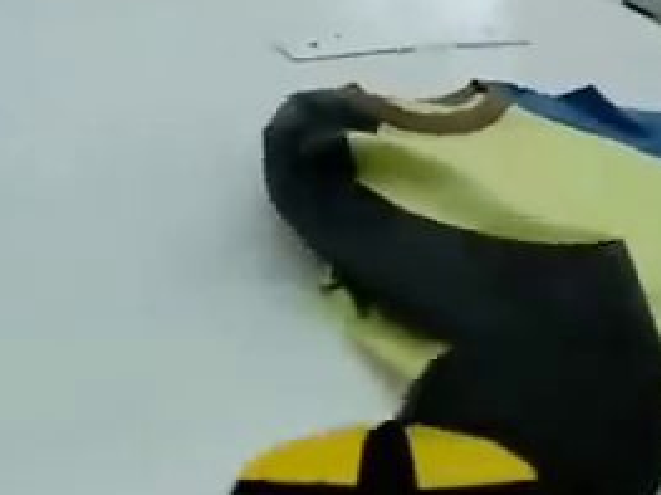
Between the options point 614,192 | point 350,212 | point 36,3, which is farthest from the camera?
point 36,3

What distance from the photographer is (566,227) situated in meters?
0.237

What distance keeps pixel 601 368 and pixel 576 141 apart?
9.77 inches

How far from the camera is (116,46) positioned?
44.4 centimetres

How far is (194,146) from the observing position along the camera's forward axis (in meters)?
0.321

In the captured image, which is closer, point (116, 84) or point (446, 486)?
point (446, 486)

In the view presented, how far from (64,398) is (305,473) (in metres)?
0.134

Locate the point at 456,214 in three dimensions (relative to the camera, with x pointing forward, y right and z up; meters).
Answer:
(0.257, 0.062, 0.016)

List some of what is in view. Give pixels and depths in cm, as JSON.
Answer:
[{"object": "brown-trimmed collar", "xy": [420, 106], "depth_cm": 36.4}]

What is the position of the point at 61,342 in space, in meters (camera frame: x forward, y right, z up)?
(0.204, -0.116, -0.042)

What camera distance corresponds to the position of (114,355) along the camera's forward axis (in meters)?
0.204

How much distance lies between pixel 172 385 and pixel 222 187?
130 mm

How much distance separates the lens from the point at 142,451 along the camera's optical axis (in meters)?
0.174

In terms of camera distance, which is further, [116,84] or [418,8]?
[418,8]

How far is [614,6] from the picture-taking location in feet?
2.626

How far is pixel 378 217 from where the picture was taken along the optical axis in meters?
0.249

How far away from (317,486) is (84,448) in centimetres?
12.2

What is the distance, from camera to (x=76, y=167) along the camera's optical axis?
297mm
